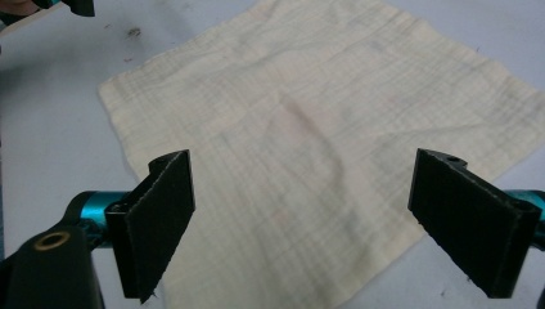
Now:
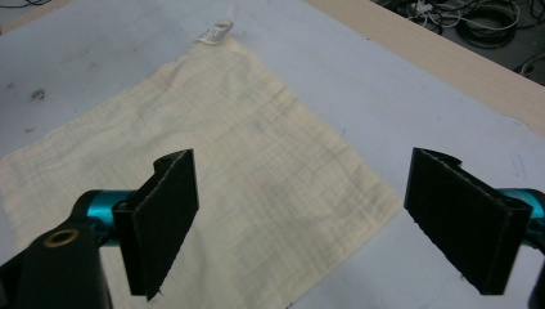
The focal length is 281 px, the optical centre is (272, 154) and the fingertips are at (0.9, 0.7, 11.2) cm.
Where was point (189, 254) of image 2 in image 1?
[318, 159]
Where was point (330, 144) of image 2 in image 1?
[467, 59]
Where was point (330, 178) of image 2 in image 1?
[474, 89]
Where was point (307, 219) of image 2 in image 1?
[455, 127]
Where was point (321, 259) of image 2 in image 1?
[483, 164]
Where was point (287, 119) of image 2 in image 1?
[409, 38]
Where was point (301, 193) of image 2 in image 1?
[441, 103]
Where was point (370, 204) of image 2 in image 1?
[534, 111]
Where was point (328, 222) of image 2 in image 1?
[484, 128]
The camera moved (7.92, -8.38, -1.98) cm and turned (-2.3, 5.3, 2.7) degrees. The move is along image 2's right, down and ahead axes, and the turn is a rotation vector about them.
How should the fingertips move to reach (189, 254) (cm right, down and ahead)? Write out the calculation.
Match in image 1: (318, 159)
Lens distortion: small
Without the rotation = (318, 159) rotated by (2.3, -5.3, -2.7) degrees = (292, 146)
Parallax in y = 146 − 254 = -108 px
Pixels from centre = 146 − 154 = -8 px
Depth = (focal length × move down − pixels from centre × move ahead) / parallax = (281 × (-8.38) − (-8) × (-1.98)) / (-108) = (-2354.78 − 15.84) / (-108) = -2370.62 / (-108) = 22.0 cm
Right of the camera = (x − centre x) × depth / focal length = (189 − 272) × 22.0 / 281 = -6.5 cm
Down from the camera = (y − centre y) × depth / focal length = (254 − 154) × 22.0 / 281 = 7.8 cm
From the fingertips = (right, down, depth) − fingertips = (-6.5, 7.8, 22.0) − (0.9, 0.7, 11.2) = (-7.4, 7.1, 10.8) cm
Between the fingers? no
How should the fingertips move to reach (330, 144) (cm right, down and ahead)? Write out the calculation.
Match in image 1: (467, 59)
Lens distortion: small
Without the rotation = (467, 59) rotated by (2.3, -5.3, -2.7) degrees = (429, 44)
Parallax in y = 44 − 144 = -100 px
Pixels from centre = 44 − 154 = -110 px
Depth = (focal length × move down − pixels from centre × move ahead) / parallax = (281 × (-8.38) − (-110) × (-1.98)) / (-100) = (-2354.78 − 217.8) / (-100) = -2572.58 / (-100) = 25.7 cm
Right of the camera = (x − centre x) × depth / focal length = (330 − 272) × 25.7 / 281 = 5.3 cm
Down from the camera = (y − centre y) × depth / focal length = (144 − 154) × 25.7 / 281 = -0.9 cm
From the fingertips = (right, down, depth) − fingertips = (5.3, -0.9, 25.7) − (0.9, 0.7, 11.2) = (4.4, -1.6, 14.5) cm
Between the fingers? no
